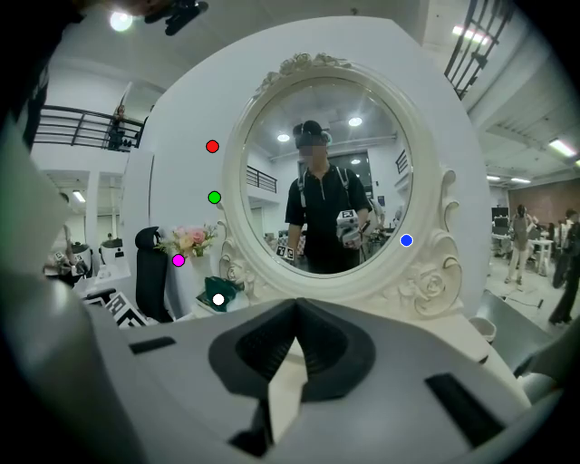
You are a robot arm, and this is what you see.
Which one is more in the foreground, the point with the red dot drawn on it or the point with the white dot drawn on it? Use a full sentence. Between the point with the white dot drawn on it and the point with the red dot drawn on it, the nearer to the camera turns out to be the point with the white dot drawn on it.
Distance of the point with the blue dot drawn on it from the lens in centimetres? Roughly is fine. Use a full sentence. The distance from the camera to the point with the blue dot drawn on it comes out to 22 centimetres.
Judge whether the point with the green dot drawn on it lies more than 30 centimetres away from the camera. yes
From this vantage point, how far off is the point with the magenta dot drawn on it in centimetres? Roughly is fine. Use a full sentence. The scene depth at the point with the magenta dot drawn on it is 64 centimetres.
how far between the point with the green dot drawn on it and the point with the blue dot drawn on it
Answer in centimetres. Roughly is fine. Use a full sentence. The point with the blue dot drawn on it lies at a distance from the point with the green dot drawn on it of about 56 centimetres.
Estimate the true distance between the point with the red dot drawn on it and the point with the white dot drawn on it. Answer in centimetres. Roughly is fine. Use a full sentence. The distance of the point with the red dot drawn on it from the point with the white dot drawn on it is about 54 centimetres.
